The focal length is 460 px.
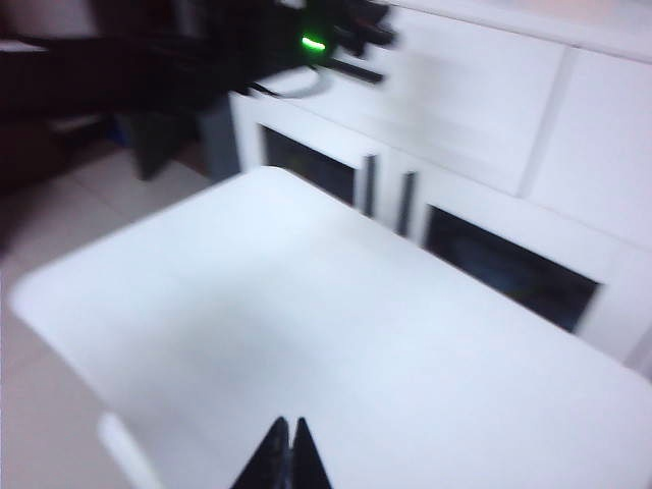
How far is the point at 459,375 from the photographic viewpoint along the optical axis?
537 mm

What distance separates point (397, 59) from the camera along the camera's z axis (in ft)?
2.034

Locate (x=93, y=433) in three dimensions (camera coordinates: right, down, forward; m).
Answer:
(-0.678, 0.541, 1.321)

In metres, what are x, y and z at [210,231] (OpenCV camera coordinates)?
(-0.192, -0.018, 0.731)

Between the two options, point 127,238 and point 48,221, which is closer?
point 127,238

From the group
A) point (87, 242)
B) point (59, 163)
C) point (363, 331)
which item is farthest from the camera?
point (59, 163)

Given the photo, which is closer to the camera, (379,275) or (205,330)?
(205,330)

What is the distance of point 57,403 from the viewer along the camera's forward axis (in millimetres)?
1393

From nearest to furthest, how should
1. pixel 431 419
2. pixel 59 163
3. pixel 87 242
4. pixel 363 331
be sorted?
pixel 431 419 < pixel 363 331 < pixel 87 242 < pixel 59 163

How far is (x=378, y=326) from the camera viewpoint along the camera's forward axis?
590mm

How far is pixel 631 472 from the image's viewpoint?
1.493 feet

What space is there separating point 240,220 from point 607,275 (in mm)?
523

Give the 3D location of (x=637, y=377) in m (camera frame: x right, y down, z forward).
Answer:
(0.353, 0.156, 0.537)

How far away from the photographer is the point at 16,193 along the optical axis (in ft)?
7.367

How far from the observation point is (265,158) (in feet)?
3.177

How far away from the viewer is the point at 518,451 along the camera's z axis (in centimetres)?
47.0

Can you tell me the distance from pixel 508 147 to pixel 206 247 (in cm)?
44.6

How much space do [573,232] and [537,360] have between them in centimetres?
16.2

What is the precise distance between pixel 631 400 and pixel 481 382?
16.2 cm

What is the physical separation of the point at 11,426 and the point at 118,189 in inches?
47.68

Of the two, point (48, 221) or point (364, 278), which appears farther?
point (48, 221)

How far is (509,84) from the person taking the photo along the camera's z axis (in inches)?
20.93

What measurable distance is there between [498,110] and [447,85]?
7.3cm
